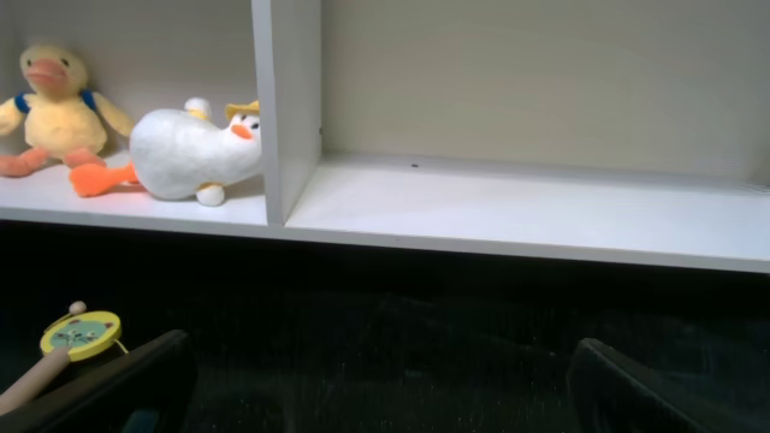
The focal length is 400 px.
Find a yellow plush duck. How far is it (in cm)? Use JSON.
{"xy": [65, 132], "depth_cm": 37.8}
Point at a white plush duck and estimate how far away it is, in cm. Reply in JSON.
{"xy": [194, 158], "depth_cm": 31.4}
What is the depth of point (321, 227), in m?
0.312
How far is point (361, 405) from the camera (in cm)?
27.9
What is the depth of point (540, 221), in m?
0.345
